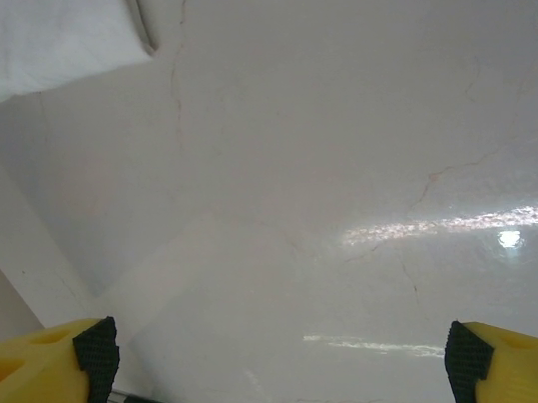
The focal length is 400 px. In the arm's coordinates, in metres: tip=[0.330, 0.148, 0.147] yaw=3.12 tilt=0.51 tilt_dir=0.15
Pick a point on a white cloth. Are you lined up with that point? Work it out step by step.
White cloth: pixel (45, 23)
Spot straight below the gripper: (413, 143)
Error right in the image ≈ -0.272 m
Error up in the image ≈ 0.039 m
Image right, in the arm's axes = (cos(yaw), sin(yaw)) = (cos(3.12), sin(3.12)) = (-1.000, 0.022)
Image up, in the arm's axes = (-sin(yaw), cos(yaw)) = (-0.022, -1.000)
Move = error right * image right + error up * image up = -0.272 * (-1.000, 0.022) + 0.039 * (-0.022, -1.000) = (0.271, -0.045) m
Target = tip + move = (0.330, 0.148) + (0.271, -0.045) = (0.601, 0.103) m
Length of the move = sqrt(0.271^2 + (-0.045)^2) = 0.275 m
Lined up (within 0.02 m)? 0.275 >= 0.02, so no
